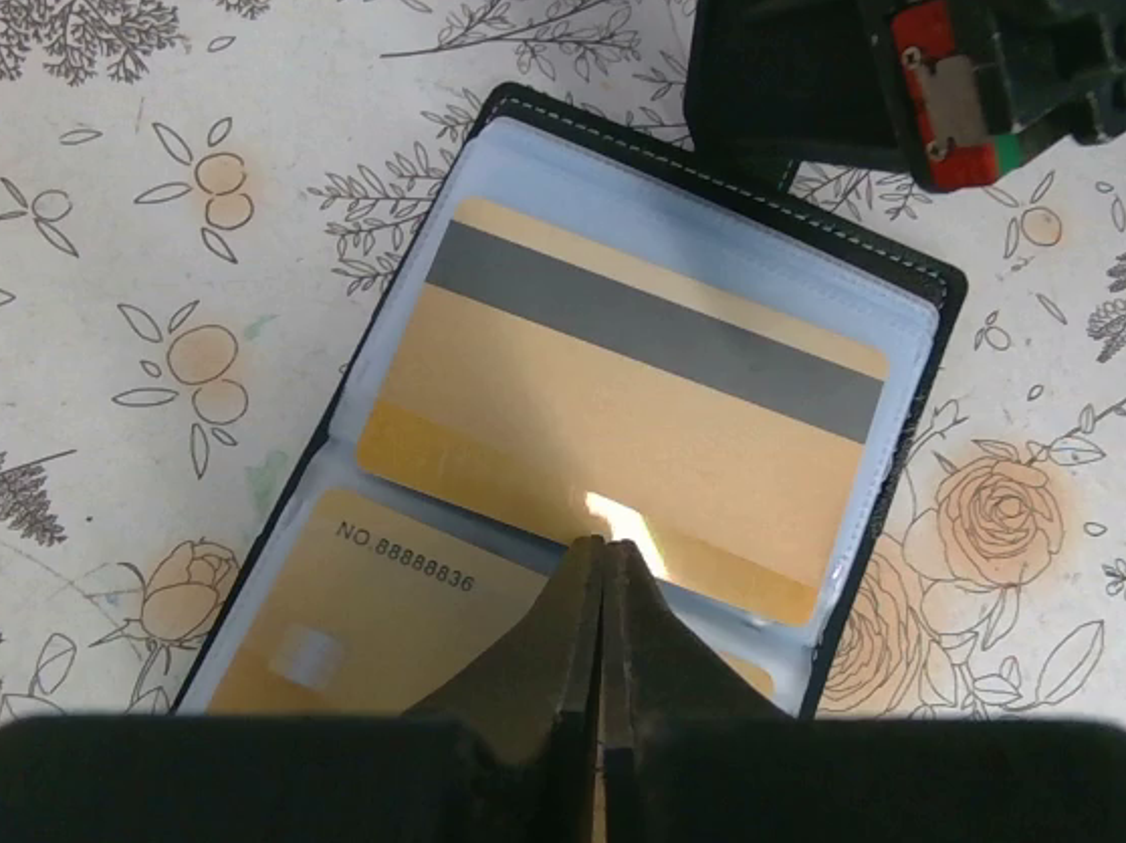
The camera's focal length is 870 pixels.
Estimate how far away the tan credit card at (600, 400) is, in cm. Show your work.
Physical span ≈ 8.5 cm
Edge pixels: (405, 328), (849, 494)
Span in the image = √((849 - 405)² + (494 - 328)²) = 474 px
Depth = focal length × physical span / span in the image = 870 × 8.5 / 474 = 15.6 cm
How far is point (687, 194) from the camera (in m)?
0.167
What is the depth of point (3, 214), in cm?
16.3
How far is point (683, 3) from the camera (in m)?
0.186
